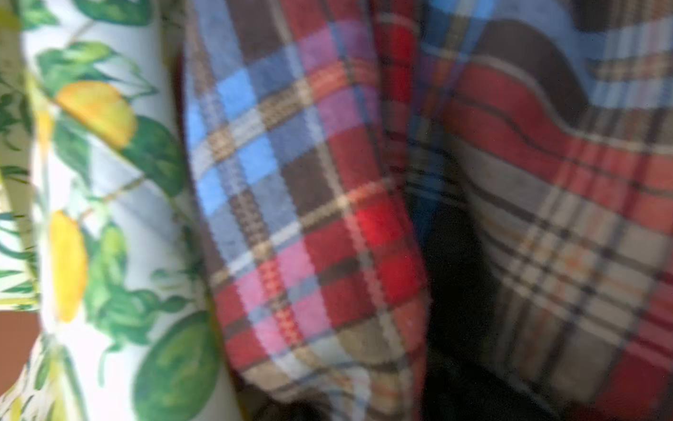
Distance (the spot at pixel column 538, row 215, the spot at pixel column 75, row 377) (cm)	10.6
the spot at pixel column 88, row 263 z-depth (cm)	7.4
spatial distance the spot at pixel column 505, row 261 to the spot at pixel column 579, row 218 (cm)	1.7
